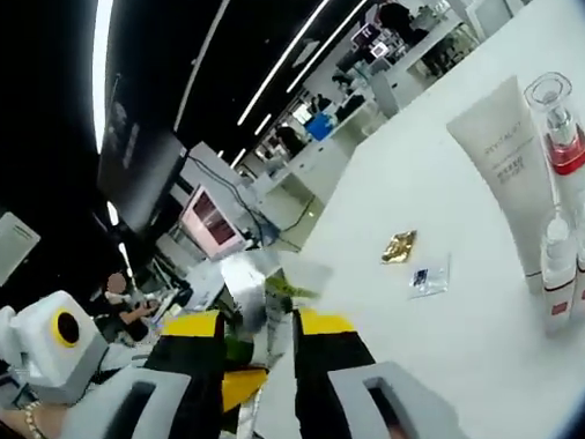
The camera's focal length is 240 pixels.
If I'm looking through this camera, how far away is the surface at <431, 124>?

Around 597 mm

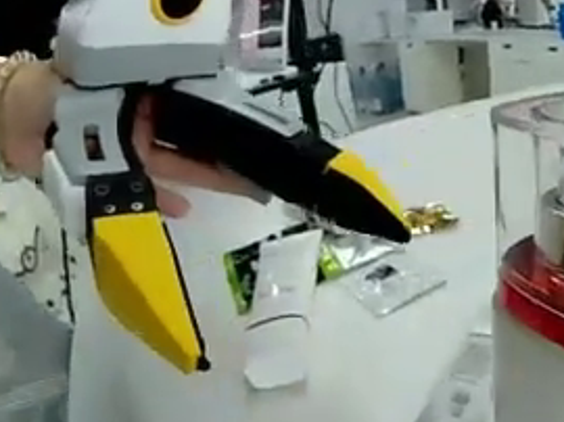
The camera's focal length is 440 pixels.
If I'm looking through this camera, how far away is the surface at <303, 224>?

Around 463 mm

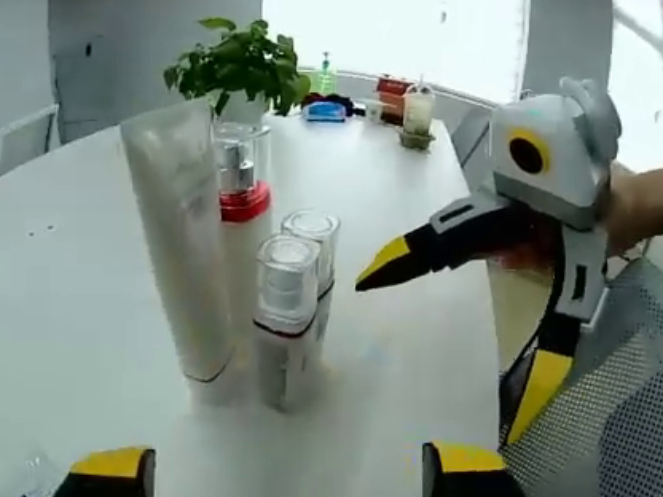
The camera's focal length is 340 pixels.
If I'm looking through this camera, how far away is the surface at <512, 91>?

Around 1925 mm

